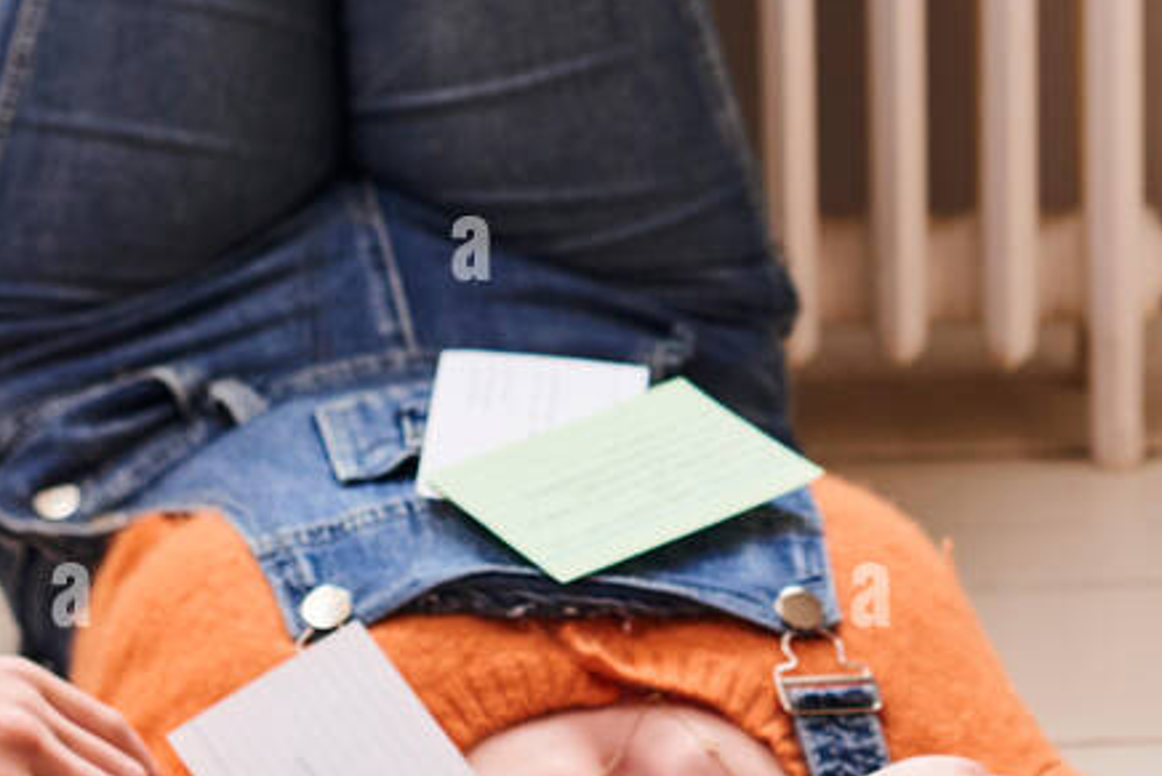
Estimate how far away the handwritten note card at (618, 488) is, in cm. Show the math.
Opposite edges: (424, 451), (817, 476)
Actual span ≈ 14.6 cm
Apparent span = sqrt((817 - 424)^2 + (476 - 451)^2) = 394 px
Focal length ≈ 3410 px
Distance = focal length * actual span / apparent span = 3410 * 14.6 / 394 = 126.4 cm
